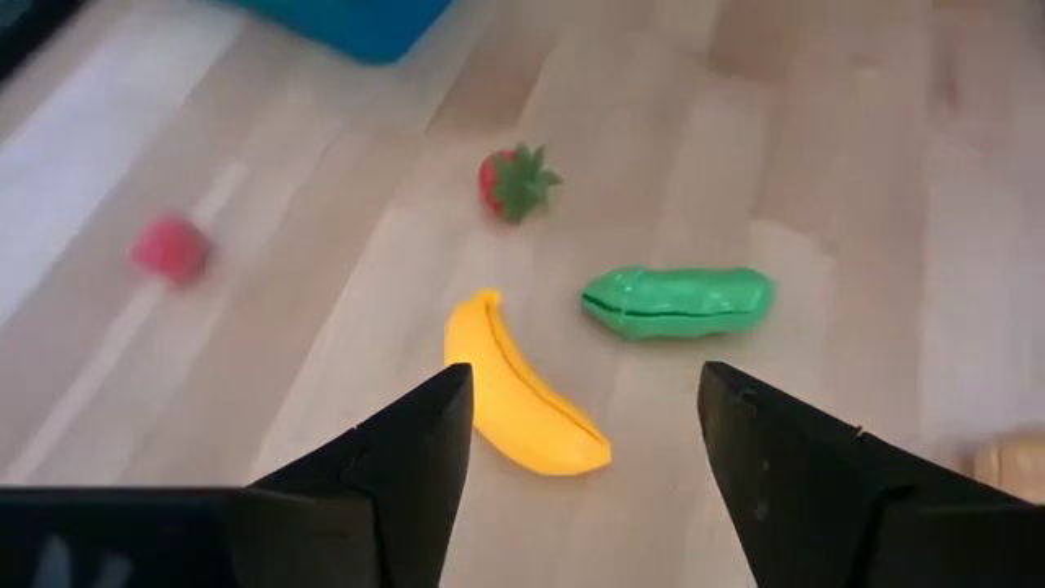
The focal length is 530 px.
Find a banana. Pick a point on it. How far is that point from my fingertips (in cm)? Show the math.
Where the fingertips would meet: at (576, 391), depth ≈ 11.0 cm
Banana: at (521, 389), depth ≈ 20.9 cm
Forward = object depth - fingertip depth = 20.9 - 11.0 = 9.9 cm
Right of the fingertips ≈ -1.2 cm
Down from the fingertips ≈ 1.7 cm
Distance = √(forward² + right² + down²) = √(9.9² + (-1.2)² + 1.7²) = 10.1 cm
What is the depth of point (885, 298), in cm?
27.1
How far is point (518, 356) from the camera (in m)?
0.221
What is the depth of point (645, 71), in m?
0.327
